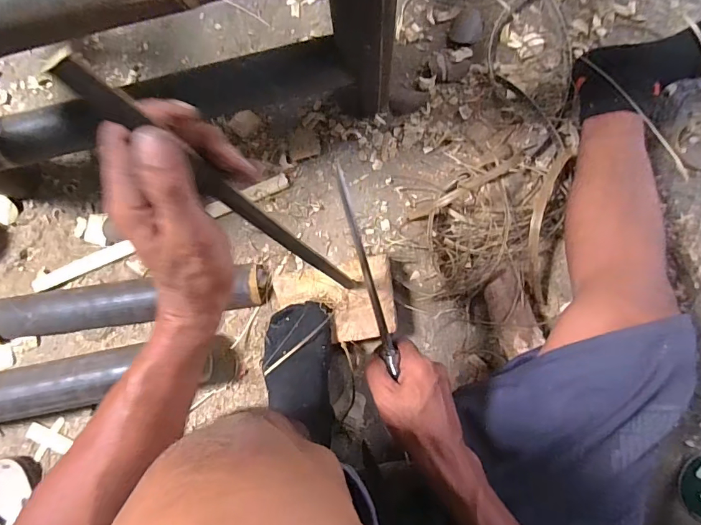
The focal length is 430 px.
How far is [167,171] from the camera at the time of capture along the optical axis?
22.9 centimetres

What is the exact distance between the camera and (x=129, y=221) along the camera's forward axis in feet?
0.83

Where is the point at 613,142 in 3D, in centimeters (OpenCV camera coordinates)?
(33.3, -15.3, 55.0)

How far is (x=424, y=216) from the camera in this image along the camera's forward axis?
2.177 ft

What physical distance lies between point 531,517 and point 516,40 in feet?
2.17

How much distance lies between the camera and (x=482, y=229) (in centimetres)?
64.0

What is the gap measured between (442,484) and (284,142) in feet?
1.73

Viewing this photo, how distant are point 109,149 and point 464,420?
43.0cm

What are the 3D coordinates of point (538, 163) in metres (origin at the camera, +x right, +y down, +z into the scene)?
(0.290, -0.153, 0.667)

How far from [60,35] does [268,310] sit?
0.42 m

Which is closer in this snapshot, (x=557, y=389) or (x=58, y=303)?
(x=557, y=389)

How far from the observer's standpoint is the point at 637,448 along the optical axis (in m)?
0.40

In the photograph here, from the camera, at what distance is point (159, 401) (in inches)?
11.40

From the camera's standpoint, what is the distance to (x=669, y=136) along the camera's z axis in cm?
66.1

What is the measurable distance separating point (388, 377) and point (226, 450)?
0.951 feet

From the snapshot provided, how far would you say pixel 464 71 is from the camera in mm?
680

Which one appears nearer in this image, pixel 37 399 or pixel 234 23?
pixel 37 399

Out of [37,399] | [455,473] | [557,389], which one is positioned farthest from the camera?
[37,399]

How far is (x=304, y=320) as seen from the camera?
0.60 meters

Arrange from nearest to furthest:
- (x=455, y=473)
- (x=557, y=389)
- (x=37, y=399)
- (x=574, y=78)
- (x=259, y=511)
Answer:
(x=259, y=511) < (x=455, y=473) < (x=557, y=389) < (x=37, y=399) < (x=574, y=78)

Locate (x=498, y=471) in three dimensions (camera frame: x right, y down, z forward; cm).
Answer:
(15.0, 21.2, 43.6)

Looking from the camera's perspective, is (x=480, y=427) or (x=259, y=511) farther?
(x=480, y=427)

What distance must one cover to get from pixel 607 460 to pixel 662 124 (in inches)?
20.99
